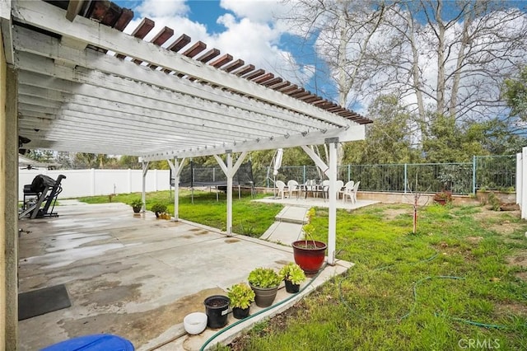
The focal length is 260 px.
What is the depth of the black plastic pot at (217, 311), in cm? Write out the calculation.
Endpoints: (217, 294), (217, 328)
Actual size ~ 33.3 cm
Size in the image = 328 - 294 = 34 px
Distance from the camera = focal length * actual size / size in the image = 260 * 33.3 / 34 = 254.6 cm
